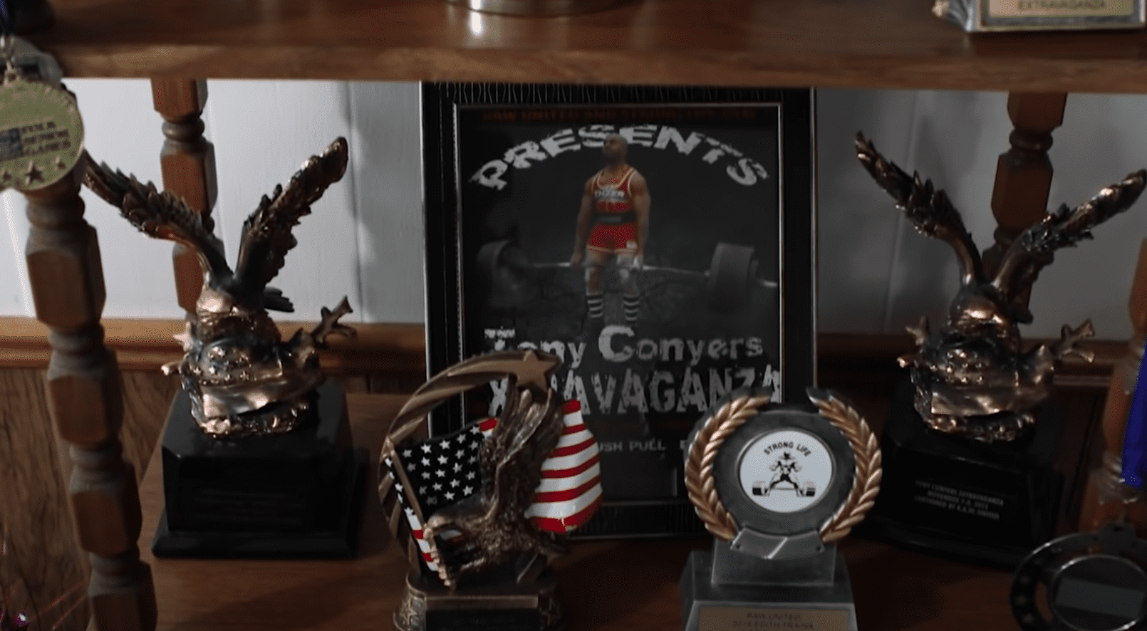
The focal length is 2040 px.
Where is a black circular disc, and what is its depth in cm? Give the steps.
Location: (785, 471)
Opposite edges: (717, 490), (851, 452)
Apparent size = √((851 − 717)² + (490 − 452)²) = 139 px
True size ≈ 7.8 cm
Depth = focal length × true size ÷ apparent size = 2040 × 7.8 ÷ 139 = 114.5 cm
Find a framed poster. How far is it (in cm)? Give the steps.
Location: (625, 259)
Opposite edges: (491, 84), (701, 528)
Apparent size = √((701 − 491)² + (528 − 84)²) = 491 px
True size ≈ 29.6 cm
Depth = focal length × true size ÷ apparent size = 2040 × 29.6 ÷ 491 = 123.0 cm
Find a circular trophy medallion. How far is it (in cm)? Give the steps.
Location: (781, 473)
Opposite edges: (684, 475), (880, 471)
Apparent size = √((880 − 684)² + (475 − 471)²) = 196 px
True size ≈ 10.9 cm
Depth = focal length × true size ÷ apparent size = 2040 × 10.9 ÷ 196 = 113.4 cm
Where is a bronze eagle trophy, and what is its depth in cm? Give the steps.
Location: (240, 300)
Opposite edges: (178, 197), (270, 434)
Apparent size = √((270 − 178)² + (434 − 197)²) = 254 px
True size ≈ 15.0 cm
Depth = focal length × true size ÷ apparent size = 2040 × 15.0 ÷ 254 = 120.5 cm
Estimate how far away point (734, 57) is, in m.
1.018
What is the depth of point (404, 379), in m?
1.446
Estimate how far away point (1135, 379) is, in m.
1.118
